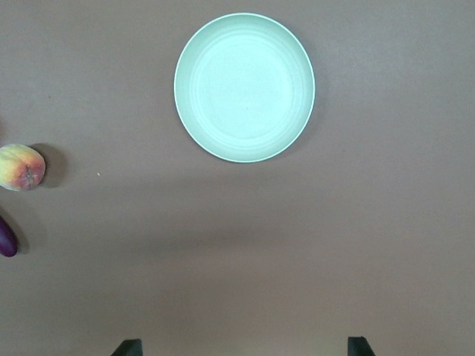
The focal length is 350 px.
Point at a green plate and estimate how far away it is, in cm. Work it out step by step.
Position in the image: (245, 75)
Edges: (174, 87), (314, 87)
Size in pixels = 314 - 174 = 140 px
Physical size ≈ 22.4 cm
Depth = focal length · physical size / size in pixels = 350 · 22.4 / 140 = 56.0 cm
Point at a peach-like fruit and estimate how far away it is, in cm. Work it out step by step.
Position in the image: (16, 166)
Edges: (17, 144), (17, 190)
Size in pixels = 190 - 144 = 46 px
Physical size ≈ 7.7 cm
Depth = focal length · physical size / size in pixels = 350 · 7.7 / 46 = 58.6 cm
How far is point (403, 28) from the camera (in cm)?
53.5
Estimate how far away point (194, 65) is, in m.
0.553
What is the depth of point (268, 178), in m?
0.613
